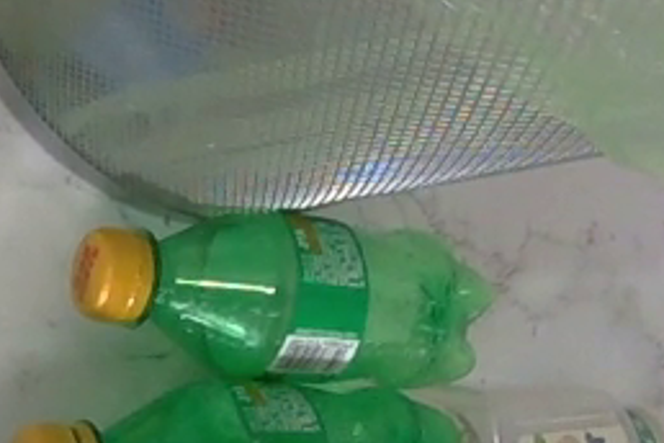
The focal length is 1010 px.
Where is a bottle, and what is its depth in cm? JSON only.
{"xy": [292, 294], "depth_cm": 33.5}
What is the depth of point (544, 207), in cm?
51.4
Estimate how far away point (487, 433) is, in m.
0.37
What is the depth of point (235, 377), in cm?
34.1
